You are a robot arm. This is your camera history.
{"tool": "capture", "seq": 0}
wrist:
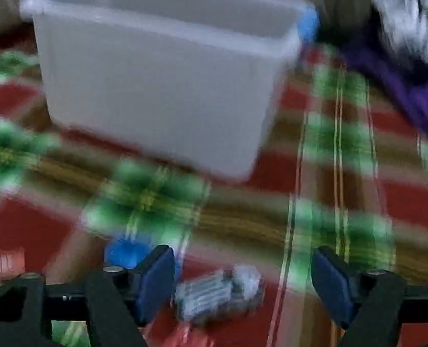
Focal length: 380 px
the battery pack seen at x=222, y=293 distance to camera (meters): 0.225
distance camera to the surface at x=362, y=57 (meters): 0.566
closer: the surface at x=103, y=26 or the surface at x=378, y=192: surface at x=103, y=26
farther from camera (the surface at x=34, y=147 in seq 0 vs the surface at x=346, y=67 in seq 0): surface at x=346, y=67 in seq 0
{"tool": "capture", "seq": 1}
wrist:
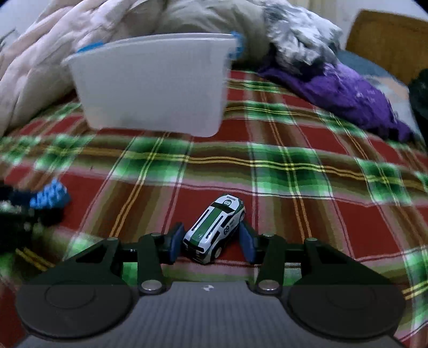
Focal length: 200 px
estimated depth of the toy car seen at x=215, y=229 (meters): 0.118
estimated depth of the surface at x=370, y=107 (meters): 0.299
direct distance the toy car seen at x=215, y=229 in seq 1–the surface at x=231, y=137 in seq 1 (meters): 0.171
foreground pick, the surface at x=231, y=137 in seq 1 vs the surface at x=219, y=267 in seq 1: surface at x=219, y=267 in seq 1
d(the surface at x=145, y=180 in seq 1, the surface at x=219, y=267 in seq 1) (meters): 0.119
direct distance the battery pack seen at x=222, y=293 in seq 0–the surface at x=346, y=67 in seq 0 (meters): 0.478
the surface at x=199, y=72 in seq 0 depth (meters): 0.286
